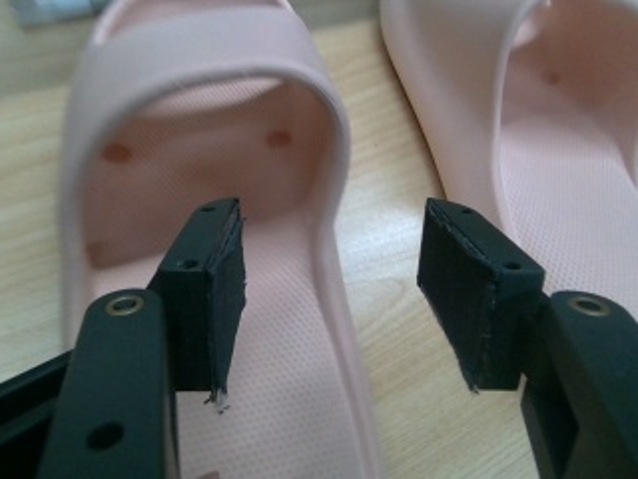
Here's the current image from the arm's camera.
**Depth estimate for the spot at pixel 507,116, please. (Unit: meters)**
It's about 0.219 meters away.

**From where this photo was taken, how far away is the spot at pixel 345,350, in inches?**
I'd say 6.4 inches.

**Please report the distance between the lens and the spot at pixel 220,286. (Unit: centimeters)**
Maybe 8.3 centimeters.

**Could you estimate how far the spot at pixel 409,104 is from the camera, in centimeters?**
That's 24.0 centimeters.

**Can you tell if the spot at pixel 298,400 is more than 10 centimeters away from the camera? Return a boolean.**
true

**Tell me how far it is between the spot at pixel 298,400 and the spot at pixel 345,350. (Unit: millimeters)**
Close to 25 millimeters.

